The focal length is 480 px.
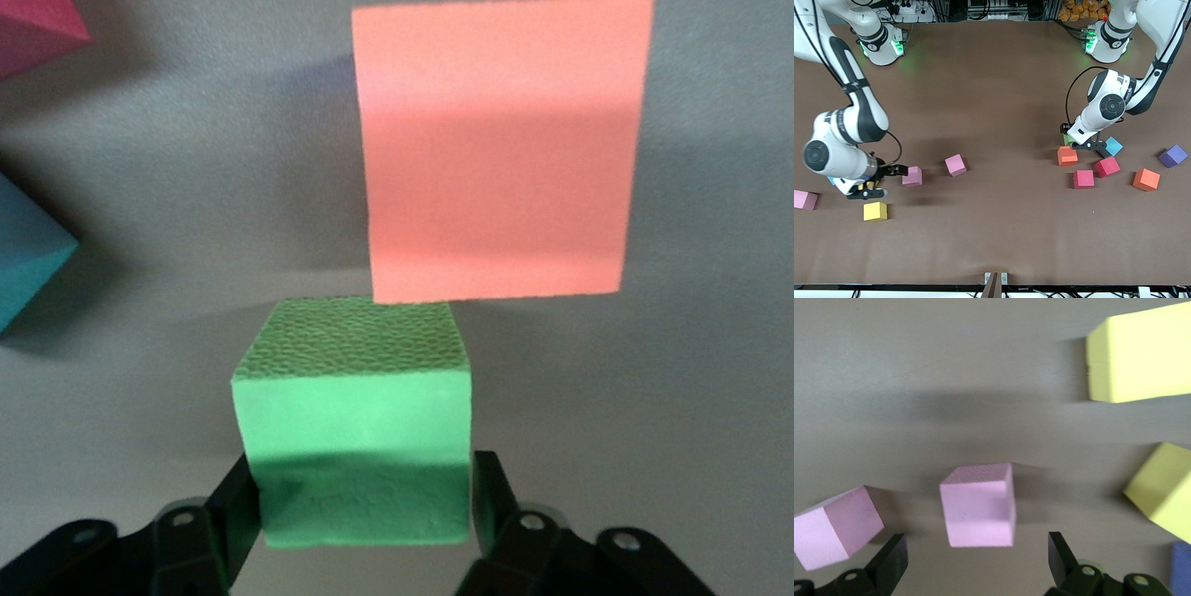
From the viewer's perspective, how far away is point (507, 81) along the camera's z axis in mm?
97

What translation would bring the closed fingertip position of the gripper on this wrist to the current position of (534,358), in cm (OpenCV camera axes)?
(6.2, -4.1, 2.1)

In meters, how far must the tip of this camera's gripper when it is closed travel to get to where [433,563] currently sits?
0.086

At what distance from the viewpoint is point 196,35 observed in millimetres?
145

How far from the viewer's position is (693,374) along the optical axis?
189 millimetres

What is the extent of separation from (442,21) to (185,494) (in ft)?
0.671

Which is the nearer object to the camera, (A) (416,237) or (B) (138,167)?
(A) (416,237)

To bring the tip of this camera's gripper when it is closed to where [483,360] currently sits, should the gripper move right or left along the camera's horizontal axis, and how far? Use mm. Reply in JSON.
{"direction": "right", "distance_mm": 42}

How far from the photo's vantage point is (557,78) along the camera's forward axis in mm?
97

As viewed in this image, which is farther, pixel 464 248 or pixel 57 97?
pixel 57 97

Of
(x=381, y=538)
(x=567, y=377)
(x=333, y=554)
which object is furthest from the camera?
(x=333, y=554)

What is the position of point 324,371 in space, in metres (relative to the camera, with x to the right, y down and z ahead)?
(-0.020, 0.018, 0.125)

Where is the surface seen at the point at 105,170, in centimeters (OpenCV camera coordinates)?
(-9.8, -4.4, 15.8)

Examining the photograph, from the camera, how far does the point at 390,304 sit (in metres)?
0.165

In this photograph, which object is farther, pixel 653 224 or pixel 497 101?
pixel 653 224

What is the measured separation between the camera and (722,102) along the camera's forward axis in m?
0.154

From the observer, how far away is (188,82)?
0.149 meters

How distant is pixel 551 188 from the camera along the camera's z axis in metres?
0.104

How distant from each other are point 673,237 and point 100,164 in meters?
0.198

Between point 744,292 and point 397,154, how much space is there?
15.1 centimetres

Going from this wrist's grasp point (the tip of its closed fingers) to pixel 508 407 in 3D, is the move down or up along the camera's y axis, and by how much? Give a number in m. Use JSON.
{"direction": "up", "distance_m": 0.020}

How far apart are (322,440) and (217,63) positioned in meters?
0.118

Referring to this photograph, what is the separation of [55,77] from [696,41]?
0.199 meters

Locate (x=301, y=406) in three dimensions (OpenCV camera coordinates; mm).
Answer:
(-26, 27, 125)

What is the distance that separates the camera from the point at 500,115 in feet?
0.325

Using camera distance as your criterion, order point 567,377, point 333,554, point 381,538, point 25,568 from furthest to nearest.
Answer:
point 333,554 → point 567,377 → point 381,538 → point 25,568
